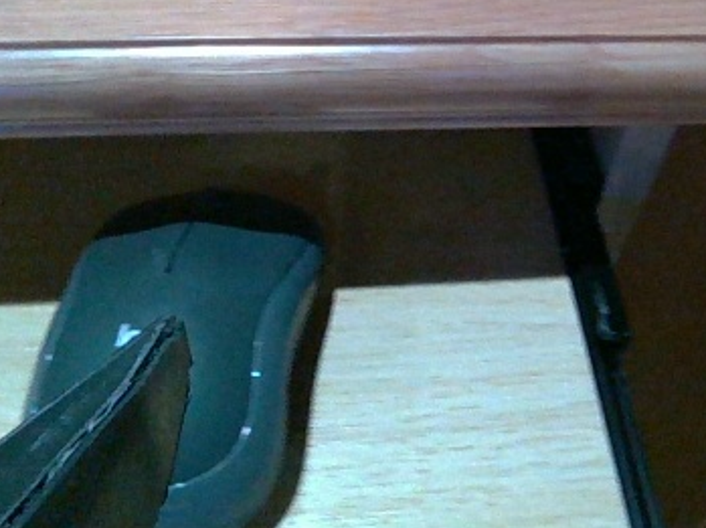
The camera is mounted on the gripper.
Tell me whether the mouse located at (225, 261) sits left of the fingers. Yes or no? yes
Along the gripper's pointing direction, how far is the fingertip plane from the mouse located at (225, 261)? 0.071 m
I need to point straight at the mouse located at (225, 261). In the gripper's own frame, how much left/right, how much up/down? 0.057 m left, 0.039 m down
